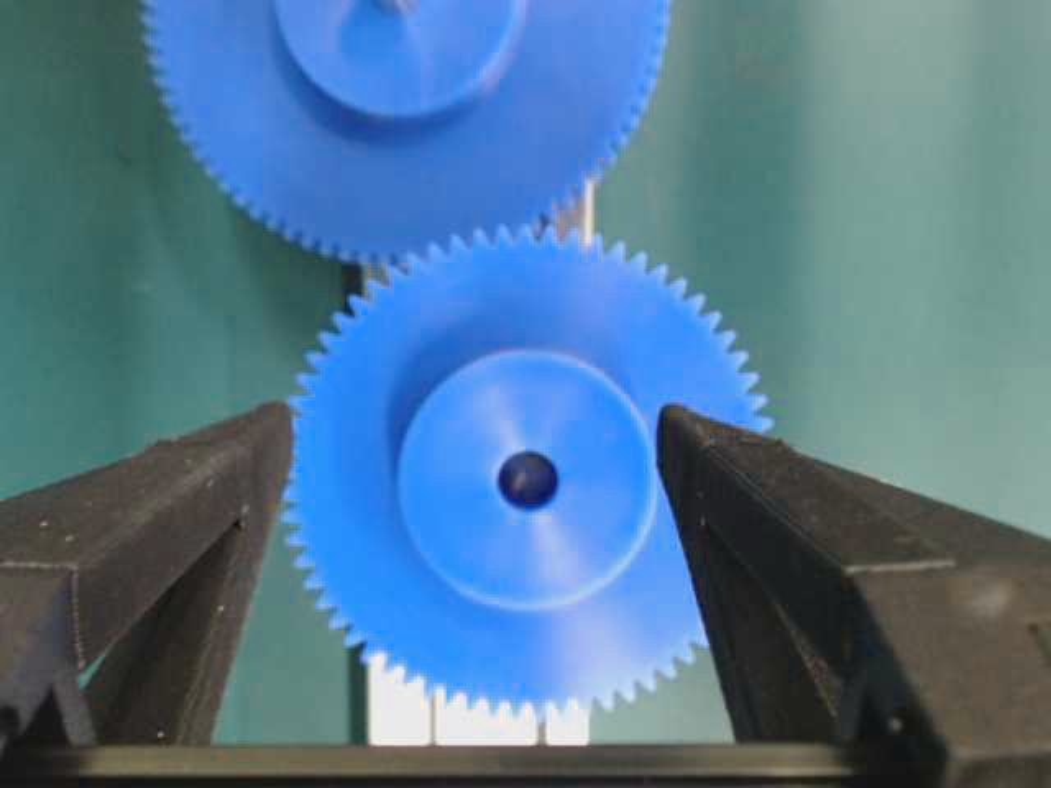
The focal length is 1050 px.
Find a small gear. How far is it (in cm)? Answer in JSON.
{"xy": [527, 475], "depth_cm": 20.8}
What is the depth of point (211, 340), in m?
0.296
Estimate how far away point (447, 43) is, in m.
0.215
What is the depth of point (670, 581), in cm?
21.3
